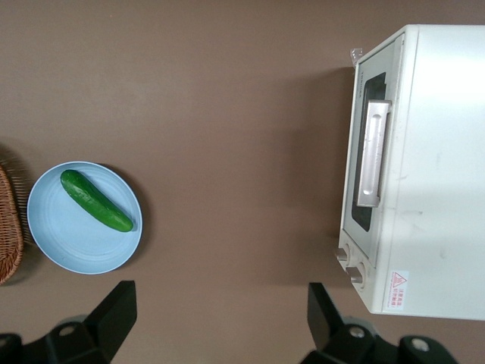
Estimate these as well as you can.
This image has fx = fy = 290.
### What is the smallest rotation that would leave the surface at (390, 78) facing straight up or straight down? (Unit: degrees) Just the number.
84

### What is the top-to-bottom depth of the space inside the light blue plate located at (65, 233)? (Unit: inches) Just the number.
0.7

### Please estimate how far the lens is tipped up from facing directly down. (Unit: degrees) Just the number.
10

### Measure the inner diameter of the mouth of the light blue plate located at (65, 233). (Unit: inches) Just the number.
8.3

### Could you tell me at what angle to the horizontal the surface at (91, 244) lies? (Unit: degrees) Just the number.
2

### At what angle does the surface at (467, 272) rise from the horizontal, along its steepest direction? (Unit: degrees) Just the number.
2

